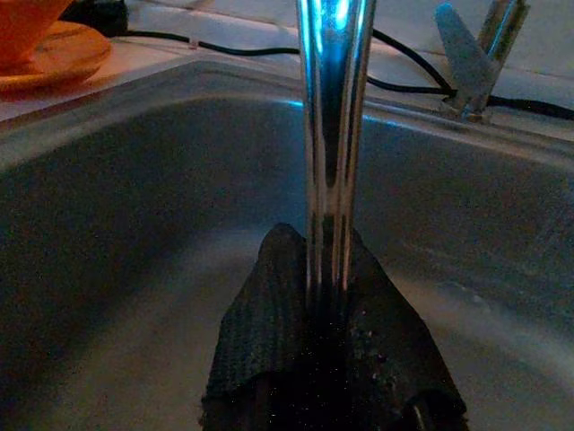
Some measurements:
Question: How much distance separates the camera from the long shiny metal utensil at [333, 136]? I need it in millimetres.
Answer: 60 millimetres

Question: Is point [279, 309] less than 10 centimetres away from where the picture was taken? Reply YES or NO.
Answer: YES

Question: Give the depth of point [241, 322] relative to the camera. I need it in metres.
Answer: 0.061 metres

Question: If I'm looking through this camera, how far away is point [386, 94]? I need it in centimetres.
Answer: 33.3 centimetres

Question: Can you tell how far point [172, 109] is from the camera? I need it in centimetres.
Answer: 26.9 centimetres

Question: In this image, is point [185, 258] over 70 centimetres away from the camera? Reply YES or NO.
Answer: NO

